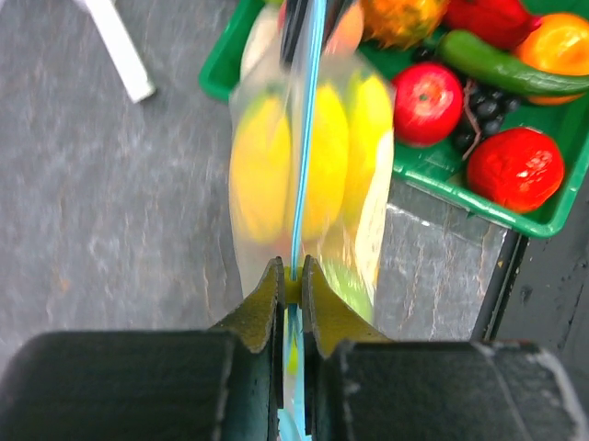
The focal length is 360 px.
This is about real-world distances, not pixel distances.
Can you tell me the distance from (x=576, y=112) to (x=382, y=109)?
0.276 meters

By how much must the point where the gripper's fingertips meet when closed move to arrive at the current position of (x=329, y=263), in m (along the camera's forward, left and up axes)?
(0.074, -0.020, -0.007)

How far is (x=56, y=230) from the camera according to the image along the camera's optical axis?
16.90 inches

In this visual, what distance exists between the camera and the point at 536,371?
0.105ft

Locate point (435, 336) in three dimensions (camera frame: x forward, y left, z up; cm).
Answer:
(36.4, -13.8, -11.7)

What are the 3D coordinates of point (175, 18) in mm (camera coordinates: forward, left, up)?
(455, 158, 259)

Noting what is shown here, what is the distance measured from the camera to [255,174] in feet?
0.629

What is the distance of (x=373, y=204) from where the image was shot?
22.4 centimetres

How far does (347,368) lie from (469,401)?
0.034 ft

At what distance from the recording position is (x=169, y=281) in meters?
0.404

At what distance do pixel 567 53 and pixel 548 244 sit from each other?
183mm

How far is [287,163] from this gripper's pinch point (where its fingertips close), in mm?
57

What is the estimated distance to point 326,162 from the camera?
203 millimetres

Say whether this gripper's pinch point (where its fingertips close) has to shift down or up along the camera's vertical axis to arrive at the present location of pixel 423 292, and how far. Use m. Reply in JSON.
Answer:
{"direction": "down", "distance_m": 0.055}

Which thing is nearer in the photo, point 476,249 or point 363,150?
point 363,150

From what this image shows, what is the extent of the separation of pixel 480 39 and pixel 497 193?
154 millimetres

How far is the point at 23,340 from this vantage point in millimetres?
413

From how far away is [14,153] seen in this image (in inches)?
17.78

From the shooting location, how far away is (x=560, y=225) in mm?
308

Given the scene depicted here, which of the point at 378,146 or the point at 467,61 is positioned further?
the point at 467,61

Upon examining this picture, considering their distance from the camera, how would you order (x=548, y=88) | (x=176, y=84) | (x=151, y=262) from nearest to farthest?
(x=548, y=88)
(x=151, y=262)
(x=176, y=84)

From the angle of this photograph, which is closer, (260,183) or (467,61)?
(260,183)

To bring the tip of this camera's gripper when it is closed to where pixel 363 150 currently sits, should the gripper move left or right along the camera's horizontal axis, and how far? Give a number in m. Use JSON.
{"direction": "right", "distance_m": 0.039}

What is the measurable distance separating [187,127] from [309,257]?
1.112 ft

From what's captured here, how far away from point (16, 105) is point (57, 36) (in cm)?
10.6

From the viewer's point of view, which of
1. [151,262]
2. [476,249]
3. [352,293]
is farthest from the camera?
[151,262]

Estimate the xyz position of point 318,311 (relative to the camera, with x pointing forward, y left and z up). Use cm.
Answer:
(9.3, -0.5, -2.3)
